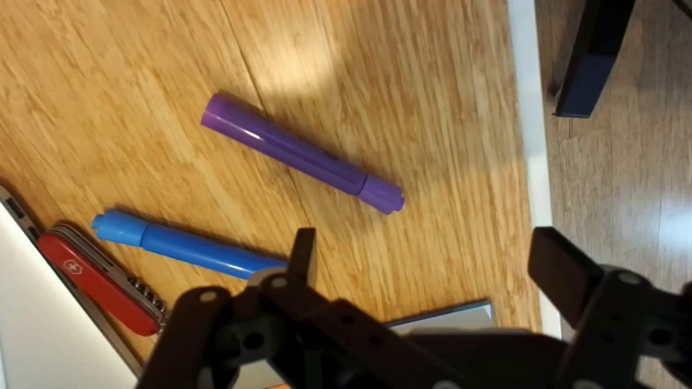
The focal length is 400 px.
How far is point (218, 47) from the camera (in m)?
0.212
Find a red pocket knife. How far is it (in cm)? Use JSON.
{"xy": [100, 280], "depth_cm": 23.9}
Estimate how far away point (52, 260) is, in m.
0.233
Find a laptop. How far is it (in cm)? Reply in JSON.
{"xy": [48, 319], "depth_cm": 25.0}
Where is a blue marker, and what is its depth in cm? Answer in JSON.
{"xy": [190, 248], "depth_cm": 24.2}
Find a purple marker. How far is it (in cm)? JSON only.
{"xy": [292, 148], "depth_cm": 22.1}
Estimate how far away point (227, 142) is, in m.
0.232
